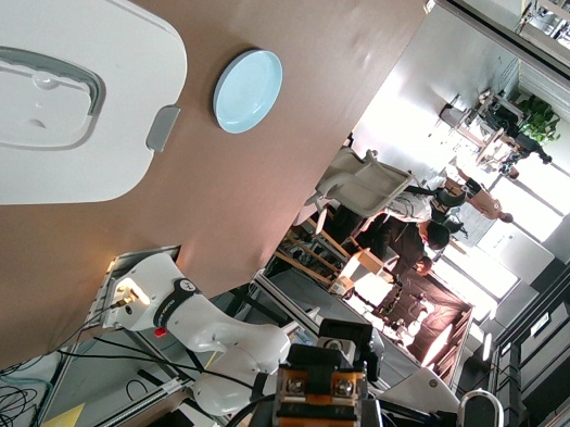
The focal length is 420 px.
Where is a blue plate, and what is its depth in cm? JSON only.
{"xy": [248, 87], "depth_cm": 86.1}
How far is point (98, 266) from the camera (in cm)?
87.2
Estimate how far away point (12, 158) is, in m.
0.41
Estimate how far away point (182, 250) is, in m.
1.11
